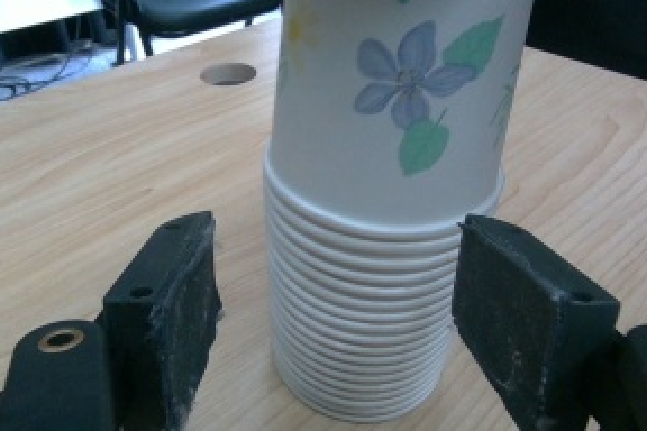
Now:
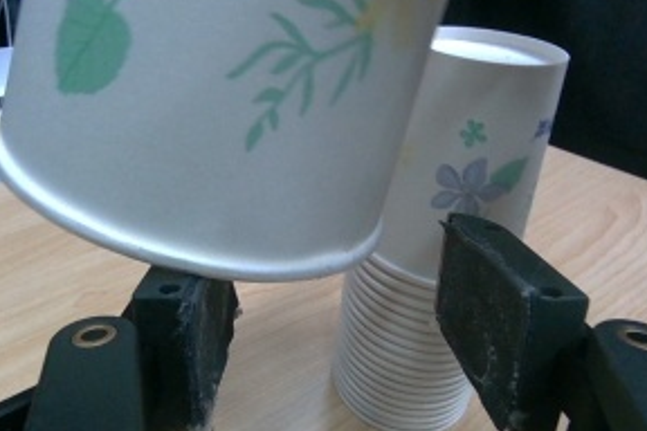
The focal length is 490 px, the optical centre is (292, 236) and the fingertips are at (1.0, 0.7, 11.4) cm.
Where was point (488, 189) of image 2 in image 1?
[441, 76]
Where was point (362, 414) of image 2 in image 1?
[307, 399]
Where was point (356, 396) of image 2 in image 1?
[299, 380]
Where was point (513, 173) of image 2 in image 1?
[479, 47]
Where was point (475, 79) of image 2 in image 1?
out of view
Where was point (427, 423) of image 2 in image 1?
[388, 405]
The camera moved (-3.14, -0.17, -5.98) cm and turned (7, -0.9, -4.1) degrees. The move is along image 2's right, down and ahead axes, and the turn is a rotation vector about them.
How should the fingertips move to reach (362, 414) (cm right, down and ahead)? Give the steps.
In image 1: (307, 399)
Lens distortion: small
Without the rotation = (307, 399) rotated by (-7, 0.9, 4.1) degrees = (301, 470)
Shift in x = 301 - 362 = -61 px
Pixels from centre = 301 - 292 = 9 px
Depth = (focal length * move right - pixels from centre * move ahead) / shift = (490 * (-3.14) - 9 * (-5.98)) / (-61) = (-1538.6 - (-53.82)) / (-61) = -1484.78 / (-61) = 24.3 cm
Right of the camera = (x - centre x) * depth / focal length = (362 - 292) * 24.3 / 490 = 3.5 cm
Down from the camera = (y - centre y) * depth / focal length = (414 - 236) * 24.3 / 490 = 8.8 cm
From the fingertips = (right, down, depth) - fingertips = (3.5, 8.8, 24.3) - (1.0, 0.7, 11.4) = (2.5, 8.1, 12.9) cm
Would the fingertips close on that exact spot? no
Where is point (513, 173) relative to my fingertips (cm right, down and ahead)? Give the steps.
In image 1: (479, 47)
Lens distortion: small
Without the rotation = (479, 47) rotated by (-7, 0.9, 4.1) degrees = (491, 125)
Shift in y = 125 - 173 = -48 px
Pixels from centre = 125 - 236 = -111 px
Depth = (focal length * move down - pixels from centre * move ahead) / shift = (490 * (-0.17) - (-111) * (-5.98)) / (-48) = (-83.3 - 663.78) / (-48) = -747.08 / (-48) = 15.6 cm
Right of the camera = (x - centre x) * depth / focal length = (513 - 292) * 15.6 / 490 = 7.0 cm
Down from the camera = (y - centre y) * depth / focal length = (173 - 236) * 15.6 / 490 = -2.0 cm
From the fingertips = (right, down, depth) - fingertips = (7.0, -2.0, 15.6) - (1.0, 0.7, 11.4) = (6.0, -2.7, 4.2) cm
Would the fingertips close on that exact spot? no
